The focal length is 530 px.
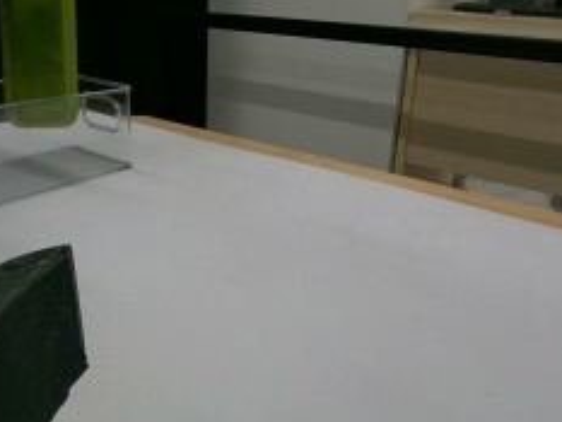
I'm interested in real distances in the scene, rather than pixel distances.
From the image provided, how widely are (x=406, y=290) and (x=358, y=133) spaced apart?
1336mm

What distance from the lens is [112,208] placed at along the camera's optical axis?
39.7 centimetres

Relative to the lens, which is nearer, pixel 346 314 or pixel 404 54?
pixel 346 314

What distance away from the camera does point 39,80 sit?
44.6 centimetres

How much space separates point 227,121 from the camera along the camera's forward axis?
1.87 m

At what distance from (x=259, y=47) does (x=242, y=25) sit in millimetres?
346

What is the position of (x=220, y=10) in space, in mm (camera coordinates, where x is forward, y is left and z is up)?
(1746, 198, 656)

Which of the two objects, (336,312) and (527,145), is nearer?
(336,312)

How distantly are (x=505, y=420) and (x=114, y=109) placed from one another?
1.246 feet

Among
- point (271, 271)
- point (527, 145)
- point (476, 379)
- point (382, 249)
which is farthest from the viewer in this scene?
point (527, 145)

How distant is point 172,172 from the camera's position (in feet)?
1.57

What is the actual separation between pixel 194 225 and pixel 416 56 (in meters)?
1.25

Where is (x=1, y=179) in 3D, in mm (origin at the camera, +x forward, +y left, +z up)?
(390, 208, 23)

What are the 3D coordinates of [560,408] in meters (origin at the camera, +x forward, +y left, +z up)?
(0.215, -0.117, -0.083)

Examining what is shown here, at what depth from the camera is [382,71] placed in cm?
150.0

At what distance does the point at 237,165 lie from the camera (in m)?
0.51

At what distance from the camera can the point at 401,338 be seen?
258 mm

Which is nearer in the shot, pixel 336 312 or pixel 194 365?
pixel 194 365

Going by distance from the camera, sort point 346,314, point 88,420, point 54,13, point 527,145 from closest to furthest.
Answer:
1. point 88,420
2. point 346,314
3. point 54,13
4. point 527,145

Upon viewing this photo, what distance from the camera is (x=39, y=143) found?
40.7 centimetres

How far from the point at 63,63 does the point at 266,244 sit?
0.782ft

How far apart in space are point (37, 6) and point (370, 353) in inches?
14.90

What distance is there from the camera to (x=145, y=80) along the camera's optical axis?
5.169ft
